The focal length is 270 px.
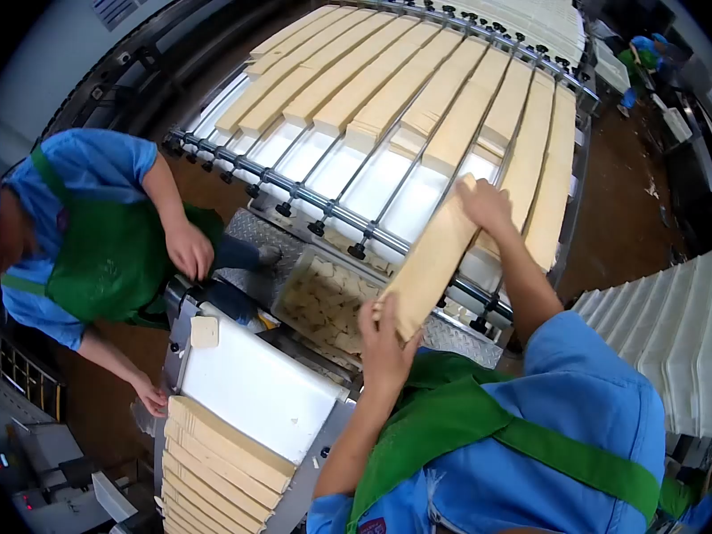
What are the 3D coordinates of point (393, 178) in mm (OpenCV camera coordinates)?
(81, -196, 581)

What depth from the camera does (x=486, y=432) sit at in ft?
0.64

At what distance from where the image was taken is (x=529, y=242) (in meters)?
0.47

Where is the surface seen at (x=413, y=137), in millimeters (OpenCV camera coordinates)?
(133, -307, 586)

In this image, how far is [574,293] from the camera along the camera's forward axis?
4.971ft

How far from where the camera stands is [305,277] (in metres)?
1.46

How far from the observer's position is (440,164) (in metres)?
0.55

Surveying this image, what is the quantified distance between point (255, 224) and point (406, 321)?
1.42 metres

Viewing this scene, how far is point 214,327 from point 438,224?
549mm

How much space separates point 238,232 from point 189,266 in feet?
4.06

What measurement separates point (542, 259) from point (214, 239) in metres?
0.95

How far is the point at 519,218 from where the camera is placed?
0.48 meters

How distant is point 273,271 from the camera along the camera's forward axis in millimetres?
1521

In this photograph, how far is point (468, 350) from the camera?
132.0cm

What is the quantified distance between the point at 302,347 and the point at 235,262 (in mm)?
616

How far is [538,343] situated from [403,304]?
0.662 feet

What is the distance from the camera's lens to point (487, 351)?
4.311ft

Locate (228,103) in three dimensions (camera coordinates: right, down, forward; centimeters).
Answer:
(-45.3, -57.7, 75.8)
